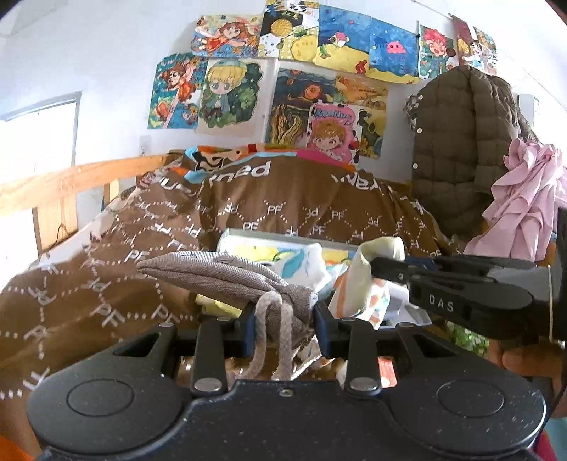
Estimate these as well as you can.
Report the depth value at the spot at (206, 199). Use centimetres.
65.7
Report the depth value at the spot at (277, 175). Use centimetres.
71.4
Report the depth value at the spot at (419, 318). Use centimetres.
39.6
Report the depth value at the spot at (379, 273). Use centimetres.
21.9
